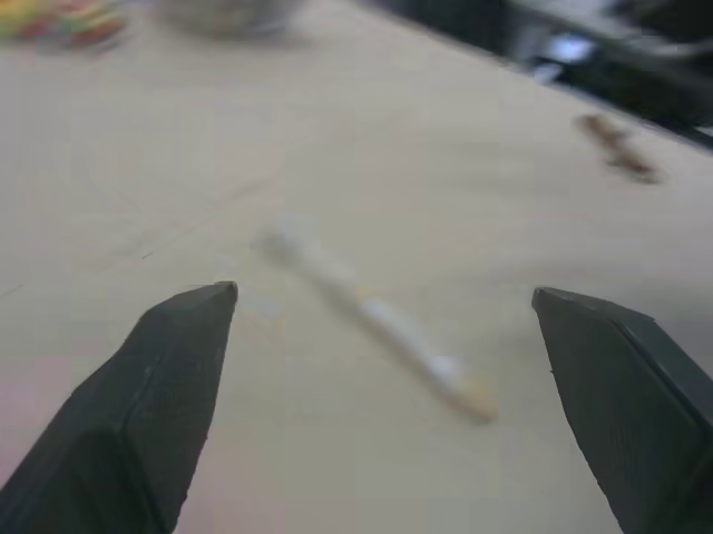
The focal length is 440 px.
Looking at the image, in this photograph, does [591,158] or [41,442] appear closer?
[41,442]

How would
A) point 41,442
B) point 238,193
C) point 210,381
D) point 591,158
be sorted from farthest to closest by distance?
point 591,158
point 238,193
point 210,381
point 41,442

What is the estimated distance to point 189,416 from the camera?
7.3cm

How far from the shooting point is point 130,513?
61 mm

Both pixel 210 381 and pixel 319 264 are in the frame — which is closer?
pixel 210 381

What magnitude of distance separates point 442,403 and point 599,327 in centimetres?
16.4

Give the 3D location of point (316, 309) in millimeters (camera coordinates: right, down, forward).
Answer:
(-23, 24, 259)

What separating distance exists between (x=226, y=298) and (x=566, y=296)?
2.85 inches

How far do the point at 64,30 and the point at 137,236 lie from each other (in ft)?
1.078

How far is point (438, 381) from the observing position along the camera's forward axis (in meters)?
0.237

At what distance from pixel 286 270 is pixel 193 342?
0.664 ft

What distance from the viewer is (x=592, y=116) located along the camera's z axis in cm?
53.7

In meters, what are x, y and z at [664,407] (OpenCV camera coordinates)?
(0.044, 0.020, 0.062)

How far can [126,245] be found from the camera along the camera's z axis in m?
0.281

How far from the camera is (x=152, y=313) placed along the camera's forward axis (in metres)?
0.076

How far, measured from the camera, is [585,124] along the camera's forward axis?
0.517 m

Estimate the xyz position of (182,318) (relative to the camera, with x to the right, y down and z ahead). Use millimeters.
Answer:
(-30, 8, 74)

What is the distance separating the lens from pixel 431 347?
25.1 centimetres

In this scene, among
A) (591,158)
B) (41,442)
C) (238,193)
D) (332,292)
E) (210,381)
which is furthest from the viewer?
(591,158)

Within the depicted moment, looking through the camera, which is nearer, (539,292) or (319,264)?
(539,292)

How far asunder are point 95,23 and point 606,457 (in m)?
0.580

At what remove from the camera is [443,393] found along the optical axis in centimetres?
23.2

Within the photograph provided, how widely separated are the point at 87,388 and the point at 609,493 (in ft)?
0.270
